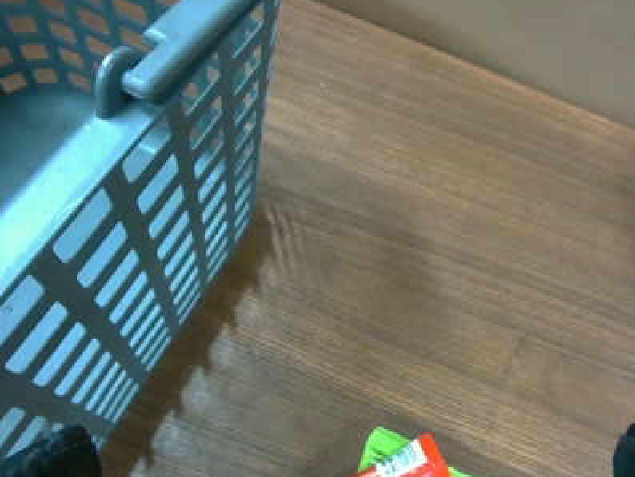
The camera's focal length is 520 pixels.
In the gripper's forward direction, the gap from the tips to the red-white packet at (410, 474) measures 0.173 m.
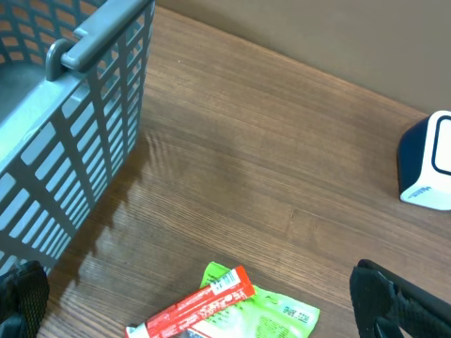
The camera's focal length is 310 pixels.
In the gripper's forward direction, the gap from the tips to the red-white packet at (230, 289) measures 0.173 m.
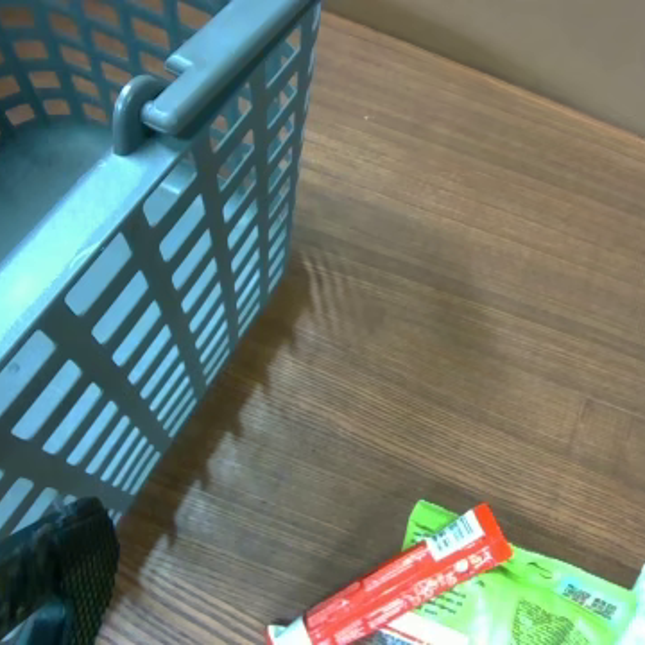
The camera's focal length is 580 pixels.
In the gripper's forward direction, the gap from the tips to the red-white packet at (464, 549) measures 0.175 m.
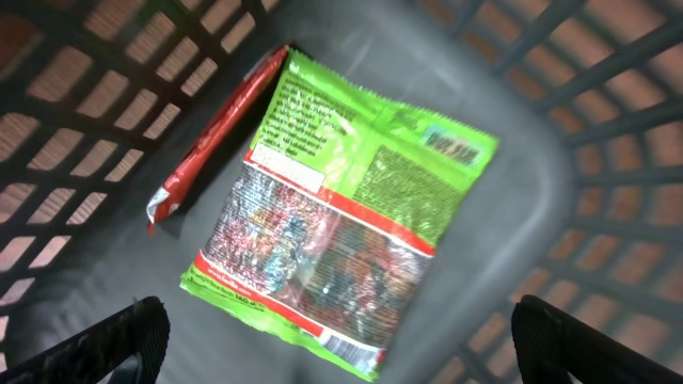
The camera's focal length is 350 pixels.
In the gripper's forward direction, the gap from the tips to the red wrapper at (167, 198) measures 0.119 m.
